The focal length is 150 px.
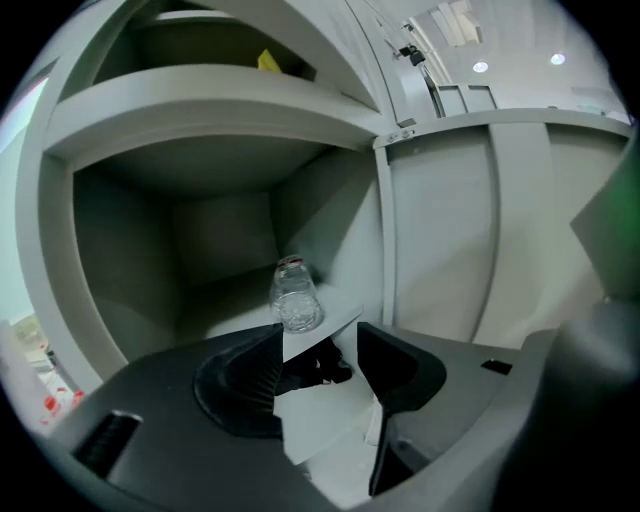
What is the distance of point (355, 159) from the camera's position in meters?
0.167

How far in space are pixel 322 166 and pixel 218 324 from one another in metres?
0.317

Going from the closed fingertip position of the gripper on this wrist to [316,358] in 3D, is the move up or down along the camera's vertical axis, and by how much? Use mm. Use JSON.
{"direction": "down", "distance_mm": 171}

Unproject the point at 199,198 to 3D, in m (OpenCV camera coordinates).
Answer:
(-0.312, -0.144, 0.317)

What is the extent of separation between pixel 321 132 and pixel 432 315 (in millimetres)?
199

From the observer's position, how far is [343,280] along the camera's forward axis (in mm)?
248

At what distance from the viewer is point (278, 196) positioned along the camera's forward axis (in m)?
0.385

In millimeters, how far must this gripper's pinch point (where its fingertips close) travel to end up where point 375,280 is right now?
107

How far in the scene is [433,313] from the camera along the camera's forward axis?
128mm

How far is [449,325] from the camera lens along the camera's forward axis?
0.115m

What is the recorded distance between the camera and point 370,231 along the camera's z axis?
18.1 centimetres

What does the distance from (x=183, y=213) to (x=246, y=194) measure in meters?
0.191

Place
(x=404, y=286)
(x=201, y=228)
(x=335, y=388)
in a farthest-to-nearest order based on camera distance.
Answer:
(x=201, y=228), (x=335, y=388), (x=404, y=286)

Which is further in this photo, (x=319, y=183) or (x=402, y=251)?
(x=319, y=183)

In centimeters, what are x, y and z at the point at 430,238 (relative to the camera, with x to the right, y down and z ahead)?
(9.9, -1.4, 11.8)

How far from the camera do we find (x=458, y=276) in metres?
0.104

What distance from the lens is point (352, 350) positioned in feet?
0.869

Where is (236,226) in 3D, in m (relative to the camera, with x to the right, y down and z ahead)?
(-0.251, -0.083, 0.416)

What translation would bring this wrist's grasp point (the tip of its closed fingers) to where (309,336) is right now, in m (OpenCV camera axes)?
(-0.022, 0.053, 0.069)

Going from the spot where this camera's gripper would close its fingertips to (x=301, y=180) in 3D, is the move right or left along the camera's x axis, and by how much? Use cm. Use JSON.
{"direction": "left", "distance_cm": 4.5}

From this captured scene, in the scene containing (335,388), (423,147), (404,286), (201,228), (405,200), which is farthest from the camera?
(201,228)

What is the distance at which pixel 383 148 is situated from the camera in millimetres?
116

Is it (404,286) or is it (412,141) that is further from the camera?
(404,286)

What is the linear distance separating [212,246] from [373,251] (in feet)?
1.421

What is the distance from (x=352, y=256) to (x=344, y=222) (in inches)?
2.01

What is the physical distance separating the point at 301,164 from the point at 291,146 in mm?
83
